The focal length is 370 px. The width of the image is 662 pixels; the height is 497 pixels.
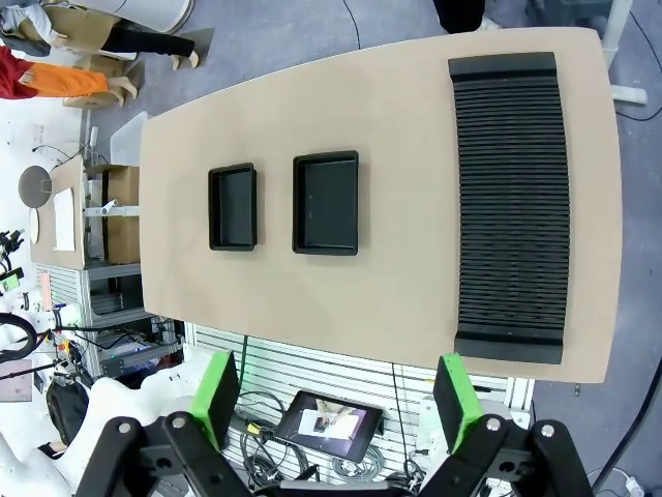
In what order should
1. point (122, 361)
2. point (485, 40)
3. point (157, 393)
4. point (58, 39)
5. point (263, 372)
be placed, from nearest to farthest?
point (485, 40), point (157, 393), point (263, 372), point (58, 39), point (122, 361)

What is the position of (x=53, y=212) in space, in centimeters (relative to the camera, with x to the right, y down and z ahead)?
(-166.6, -28.4, 178.0)

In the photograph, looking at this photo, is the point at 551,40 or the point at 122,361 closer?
the point at 551,40

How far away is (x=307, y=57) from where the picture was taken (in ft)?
5.511

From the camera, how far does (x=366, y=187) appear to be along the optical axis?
0.665m

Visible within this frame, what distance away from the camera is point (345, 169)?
68.3cm

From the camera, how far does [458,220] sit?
1.931ft

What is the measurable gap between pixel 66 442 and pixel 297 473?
157.5 cm

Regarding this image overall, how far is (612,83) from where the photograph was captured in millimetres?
1023

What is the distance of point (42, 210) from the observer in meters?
1.908

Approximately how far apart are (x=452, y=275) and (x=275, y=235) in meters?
0.376

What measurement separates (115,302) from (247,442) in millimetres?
1867

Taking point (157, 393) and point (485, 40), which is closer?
point (485, 40)

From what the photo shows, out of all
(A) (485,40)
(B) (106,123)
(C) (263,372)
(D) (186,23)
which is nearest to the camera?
(A) (485,40)

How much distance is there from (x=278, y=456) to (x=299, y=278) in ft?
2.097

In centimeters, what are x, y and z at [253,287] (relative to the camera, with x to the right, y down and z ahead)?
(-17.0, 6.2, 82.1)

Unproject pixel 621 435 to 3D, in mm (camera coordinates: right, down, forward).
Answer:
(1267, 761, 1107)

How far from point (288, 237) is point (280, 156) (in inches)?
6.75

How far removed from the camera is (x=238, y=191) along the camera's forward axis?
2.687ft

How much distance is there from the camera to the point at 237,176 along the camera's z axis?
818mm

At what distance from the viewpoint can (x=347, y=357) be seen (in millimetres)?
878

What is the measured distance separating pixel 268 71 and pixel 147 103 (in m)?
1.201

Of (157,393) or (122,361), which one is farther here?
(122,361)
